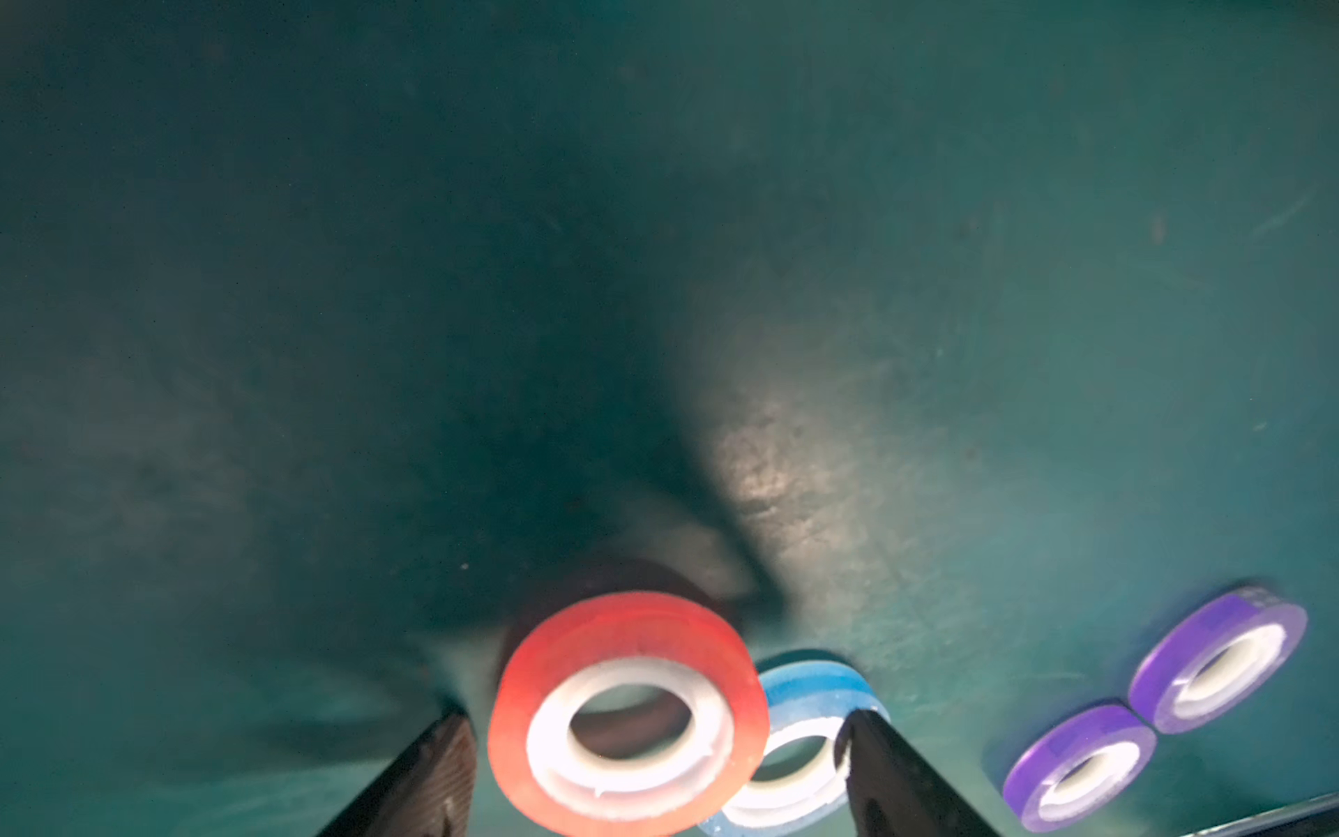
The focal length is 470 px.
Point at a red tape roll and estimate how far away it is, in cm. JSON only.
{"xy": [625, 637], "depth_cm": 8.5}
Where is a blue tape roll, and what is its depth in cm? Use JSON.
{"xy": [816, 690], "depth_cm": 10.9}
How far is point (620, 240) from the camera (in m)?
0.062
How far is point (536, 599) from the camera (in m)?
0.084
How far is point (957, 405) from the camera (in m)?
0.088
